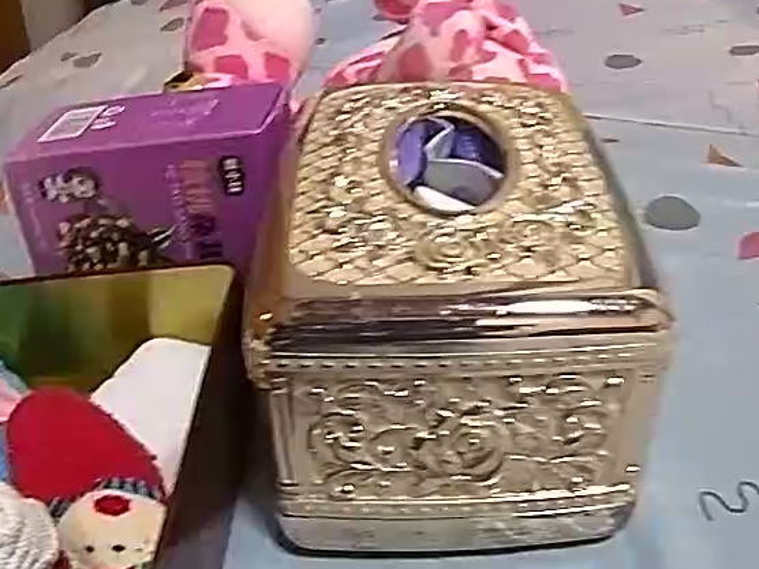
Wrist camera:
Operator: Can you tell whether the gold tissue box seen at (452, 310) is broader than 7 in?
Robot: nope
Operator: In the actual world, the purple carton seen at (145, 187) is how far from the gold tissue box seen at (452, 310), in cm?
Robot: 17.1
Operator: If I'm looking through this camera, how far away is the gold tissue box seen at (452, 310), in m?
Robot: 0.218
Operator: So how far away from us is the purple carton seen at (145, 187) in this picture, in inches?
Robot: 12.4
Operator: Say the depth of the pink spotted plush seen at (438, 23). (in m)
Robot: 0.331
